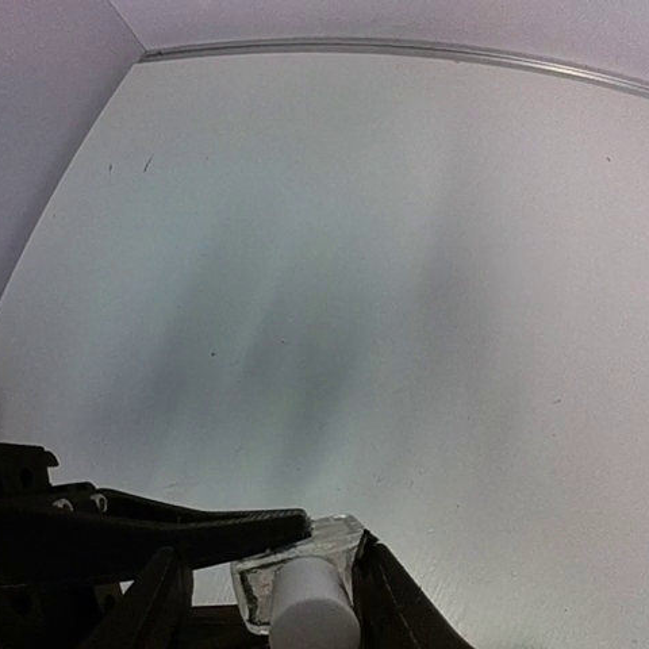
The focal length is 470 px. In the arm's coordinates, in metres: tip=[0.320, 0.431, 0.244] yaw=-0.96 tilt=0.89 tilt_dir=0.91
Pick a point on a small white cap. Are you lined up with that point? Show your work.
Small white cap: at (313, 611)
Where the gripper would land if lowered straight down: (395, 515)
Gap right in the image ≈ 0.011 m, after correcting for the viewing angle (in raw pixels, the point is left of the landing spot)
Gap up in the image ≈ -0.007 m
Image right, in the arm's axes = (cos(yaw), sin(yaw)) = (cos(-0.96), sin(-0.96)) = (0.574, -0.819)
Image up, in the arm's axes = (-sin(yaw), cos(yaw)) = (0.819, 0.574)
Move = gap right · image right + gap up · image up = 0.011 · (0.574, -0.819) + (-0.007) · (0.819, 0.574) = (0.001, -0.013) m
Target = tip + move = (0.320, 0.431) + (0.001, -0.013) = (0.321, 0.418) m
Distance to move = √(0.001² + (-0.013)²) = 0.013 m
Lined up (within 0.02 m)? 0.013 < 0.02, so yes
